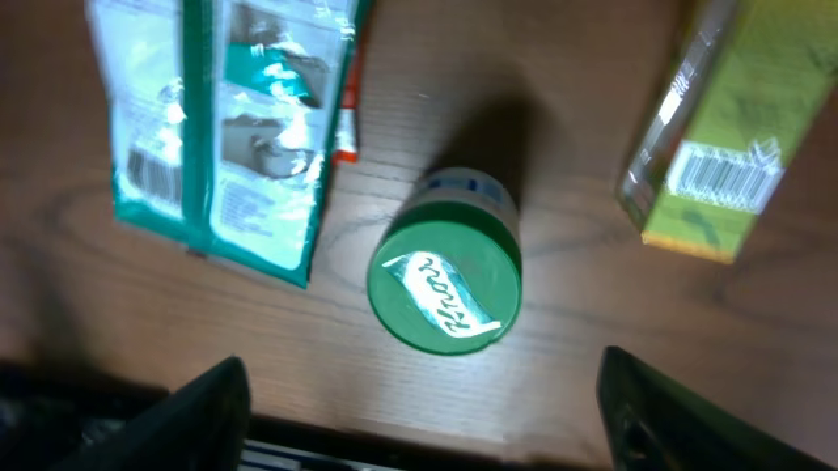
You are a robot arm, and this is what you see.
(1) what in-plane offset gets the end effector aligned with the barcode at (716, 177) in the wrist cam view
Answer in inches. Leave out the unit. Use signs: + is right and up.
Solution: +4.6, +0.9
(2) how much do i slide the jaws over and up or down so they're lined up on the package at (740, 104)
Answer in inches. Leave out the unit. Count right and up as positive.
Solution: +4.6, +2.0
(3) left or right for the green-capped jar
Solution: right
(4) Along the approach direction, how far must the gripper still advance to reach the barcode at (716, 177), in inches? Leave out the unit.
Solution: 3.5
(5) How far is the package at (740, 104) beyond where the jaws currently end, along the gripper axis, in inches? Leave out the unit.
Solution: 3.5
